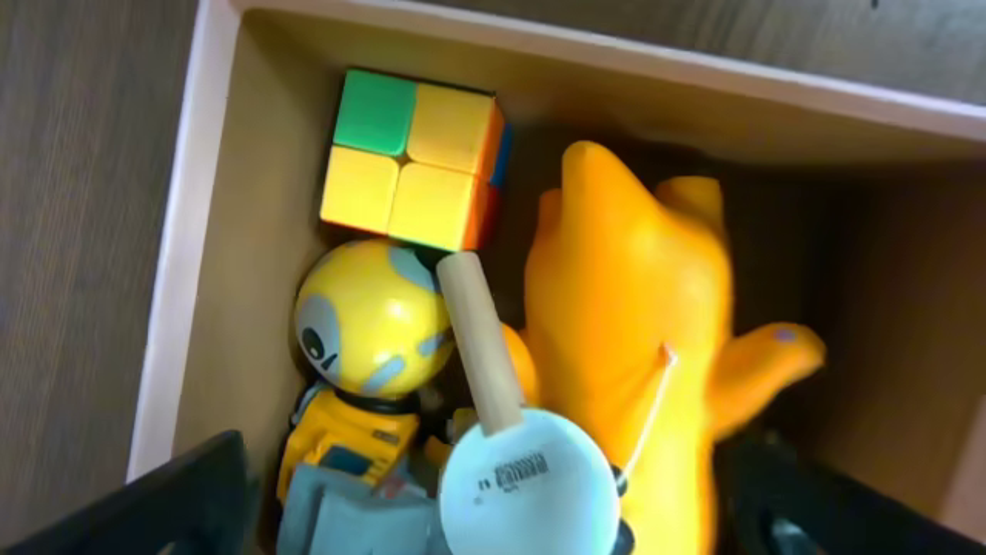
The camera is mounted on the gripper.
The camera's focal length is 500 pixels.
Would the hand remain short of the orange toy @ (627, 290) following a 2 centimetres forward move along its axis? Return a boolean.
True
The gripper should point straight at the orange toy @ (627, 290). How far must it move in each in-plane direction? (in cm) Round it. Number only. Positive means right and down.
[4, -1]
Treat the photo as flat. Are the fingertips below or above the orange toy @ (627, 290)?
Below
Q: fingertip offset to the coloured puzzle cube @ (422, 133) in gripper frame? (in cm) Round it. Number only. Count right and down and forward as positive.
[-2, -4, 9]
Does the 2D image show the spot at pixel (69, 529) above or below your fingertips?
Below
